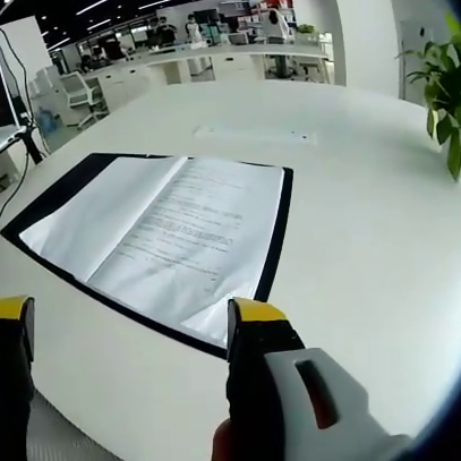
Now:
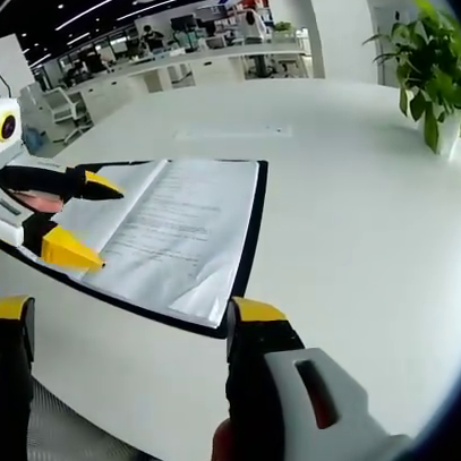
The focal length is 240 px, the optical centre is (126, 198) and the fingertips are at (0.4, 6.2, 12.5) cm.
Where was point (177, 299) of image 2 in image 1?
[192, 316]
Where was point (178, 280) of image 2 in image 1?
[194, 294]
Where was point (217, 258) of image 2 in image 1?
[237, 273]
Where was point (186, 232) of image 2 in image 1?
[205, 240]
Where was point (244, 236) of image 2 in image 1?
[266, 250]
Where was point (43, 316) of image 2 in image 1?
[44, 316]
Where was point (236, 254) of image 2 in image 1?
[257, 270]
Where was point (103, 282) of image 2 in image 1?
[112, 288]
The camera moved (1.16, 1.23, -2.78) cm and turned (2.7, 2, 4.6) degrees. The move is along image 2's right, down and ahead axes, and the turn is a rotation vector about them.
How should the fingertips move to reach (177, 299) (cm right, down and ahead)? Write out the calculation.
Same point in image 1: (192, 316)
Lens distortion: too large to triangulate
Depth by eye ~ 22.6 cm
Right of the camera ~ 5.2 cm
Down from the camera ~ 10.3 cm
Offset = (right, down, depth) - fingertips = (5.2, 10.3, 22.6) - (0.4, 6.2, 12.5) = (4.8, 4.1, 10.1) cm
Between the fingers? no
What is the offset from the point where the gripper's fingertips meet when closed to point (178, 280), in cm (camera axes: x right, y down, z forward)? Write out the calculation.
Same point in image 1: (194, 294)
Lens distortion: too large to triangulate
Depth by eye ~ 24.8 cm
Right of the camera ~ 5.7 cm
Down from the camera ~ 8.9 cm
Offset = (right, down, depth) - fingertips = (5.7, 8.9, 24.8) - (0.4, 6.2, 12.5) = (5.3, 2.7, 12.3) cm
Between the fingers? no
